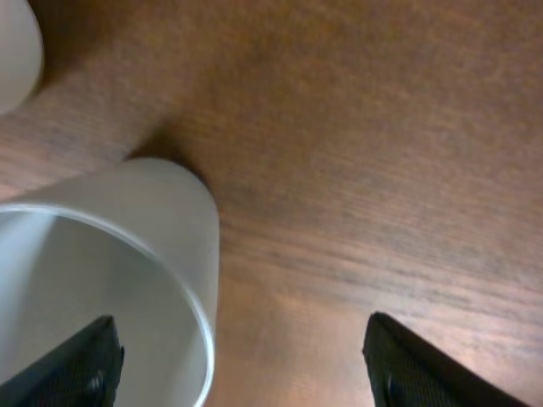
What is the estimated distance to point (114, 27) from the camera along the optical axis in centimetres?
13.9

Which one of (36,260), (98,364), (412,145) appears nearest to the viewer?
(98,364)

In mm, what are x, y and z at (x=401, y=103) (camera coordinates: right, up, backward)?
(50, 39, -147)

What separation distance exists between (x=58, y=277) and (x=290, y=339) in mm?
113

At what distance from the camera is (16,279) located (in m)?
0.12

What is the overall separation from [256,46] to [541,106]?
11.2cm

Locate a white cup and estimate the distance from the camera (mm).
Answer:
(53,282), 133 mm

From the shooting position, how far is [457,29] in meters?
0.14

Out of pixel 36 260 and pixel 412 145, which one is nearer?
pixel 36 260

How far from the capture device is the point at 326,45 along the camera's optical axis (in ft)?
0.46

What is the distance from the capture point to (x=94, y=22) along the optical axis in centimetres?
13.8

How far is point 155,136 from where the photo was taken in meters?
0.15

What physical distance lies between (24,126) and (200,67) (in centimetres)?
8.3

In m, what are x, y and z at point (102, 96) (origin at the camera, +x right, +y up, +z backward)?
(-0.070, 0.044, -0.148)

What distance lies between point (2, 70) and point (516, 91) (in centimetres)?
18.6

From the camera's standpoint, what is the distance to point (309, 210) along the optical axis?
0.535 ft

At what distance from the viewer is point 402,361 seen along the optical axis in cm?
7.7
